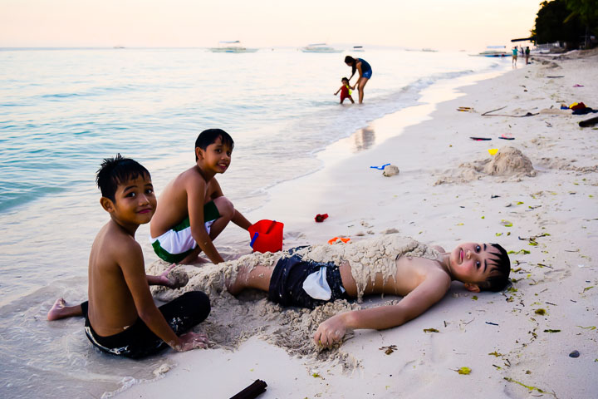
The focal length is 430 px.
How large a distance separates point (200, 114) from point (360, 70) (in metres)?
6.05

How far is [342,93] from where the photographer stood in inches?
619

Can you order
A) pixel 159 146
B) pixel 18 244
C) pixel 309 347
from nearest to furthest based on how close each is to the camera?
pixel 309 347
pixel 18 244
pixel 159 146

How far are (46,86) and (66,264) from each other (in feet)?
59.6

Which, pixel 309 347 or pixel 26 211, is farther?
pixel 26 211

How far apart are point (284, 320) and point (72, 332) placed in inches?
57.2

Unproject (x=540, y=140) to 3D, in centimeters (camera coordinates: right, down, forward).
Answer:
(361, -88, 649)

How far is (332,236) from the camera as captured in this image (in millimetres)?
4207

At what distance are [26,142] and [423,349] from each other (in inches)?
404

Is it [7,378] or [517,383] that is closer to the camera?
[517,383]

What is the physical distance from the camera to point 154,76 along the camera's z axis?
26734 millimetres

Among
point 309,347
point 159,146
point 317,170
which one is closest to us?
point 309,347

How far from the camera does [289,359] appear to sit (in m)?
2.39

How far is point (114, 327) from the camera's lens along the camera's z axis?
8.18 ft

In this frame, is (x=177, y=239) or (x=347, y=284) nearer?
(x=347, y=284)

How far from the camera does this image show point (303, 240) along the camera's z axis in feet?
13.8

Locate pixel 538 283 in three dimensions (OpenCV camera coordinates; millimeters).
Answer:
(1474, 519, 2666)

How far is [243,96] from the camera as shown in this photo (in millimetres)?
17844

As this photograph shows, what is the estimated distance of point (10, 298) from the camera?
137 inches

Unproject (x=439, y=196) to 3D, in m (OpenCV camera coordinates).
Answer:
(1.56, -0.03, 4.80)

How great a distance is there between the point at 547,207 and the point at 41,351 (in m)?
4.12

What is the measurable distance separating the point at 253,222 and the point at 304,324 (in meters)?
2.29

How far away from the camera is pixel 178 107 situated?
48.5 feet
